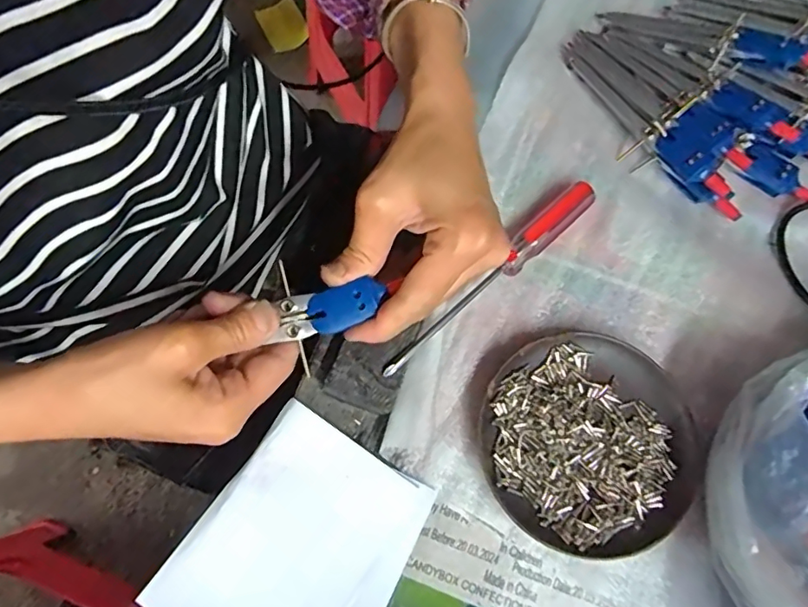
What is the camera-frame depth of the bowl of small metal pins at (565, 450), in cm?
30.5
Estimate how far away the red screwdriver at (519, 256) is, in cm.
33.1
